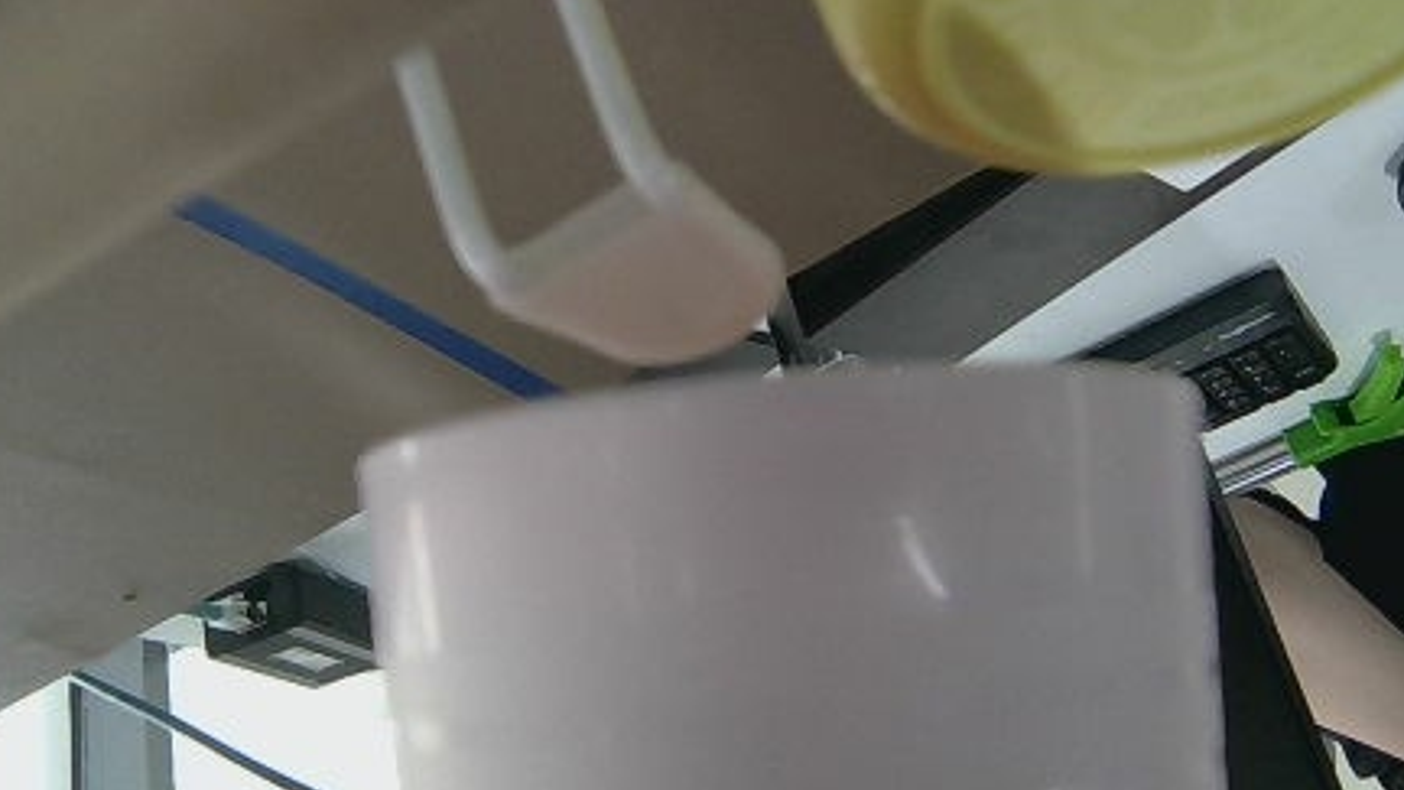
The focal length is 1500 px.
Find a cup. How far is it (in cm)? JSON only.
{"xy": [807, 720], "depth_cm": 9.1}
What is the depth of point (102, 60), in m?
0.070
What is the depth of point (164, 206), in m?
0.077
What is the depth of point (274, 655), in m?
0.764
